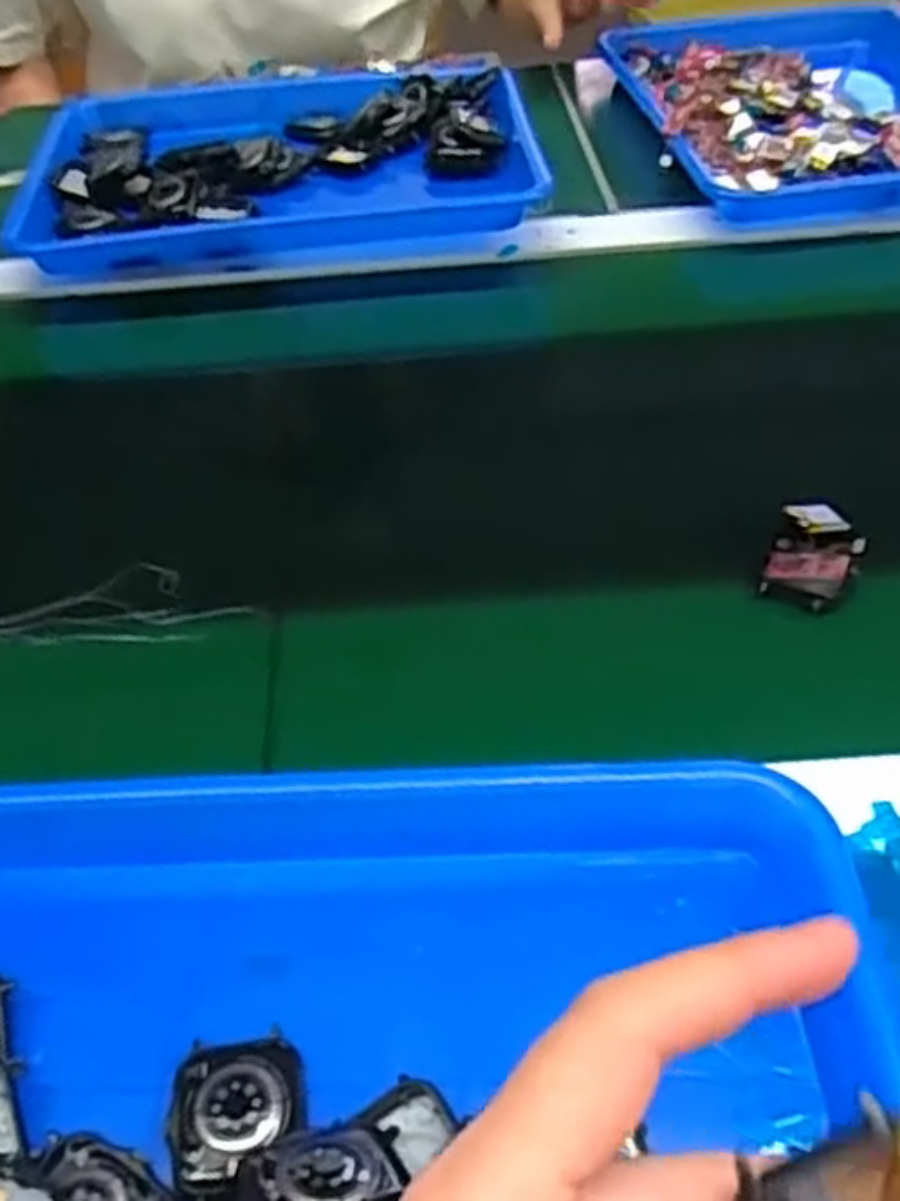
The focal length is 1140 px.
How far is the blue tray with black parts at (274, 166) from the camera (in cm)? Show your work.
Endpoints: (1, 229), (548, 163)
True size ≈ 37.8 cm
Size in pixels = √((548 − 1)² + (229 − 163)²) = 551 px
Depth = focal length × true size ÷ size in pixels = 1140 × 37.8 ÷ 551 = 78.2 cm
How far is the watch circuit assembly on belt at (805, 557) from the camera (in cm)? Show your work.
Endpoints: (832, 505), (797, 607)
True size ≈ 4.6 cm
Size in pixels = √((832 − 797)² + (607 − 505)²) = 108 px
Depth = focal length × true size ÷ size in pixels = 1140 × 4.6 ÷ 108 = 48.6 cm
